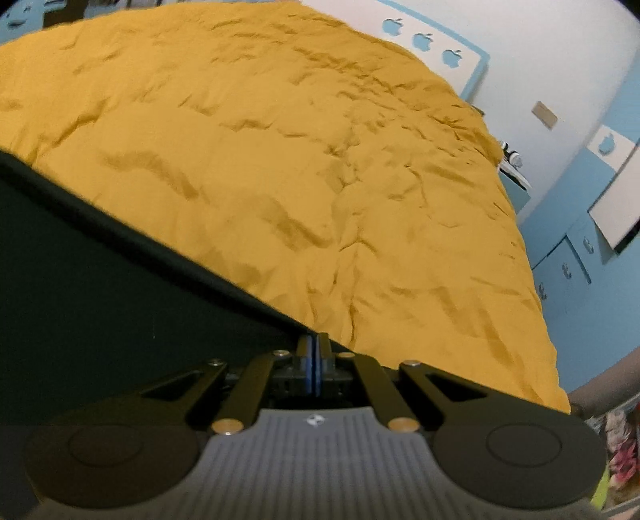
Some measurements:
> 20 cm: is the wrinkled yellow bedspread at pixel (320,160) farther than that from the camera? Answer yes or no. Don't guess: give absent if it isn't shown.
yes
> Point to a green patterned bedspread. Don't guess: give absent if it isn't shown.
absent
> Find the depth of the spot at (539,135). Give it in centimeters. Number only.
132.8
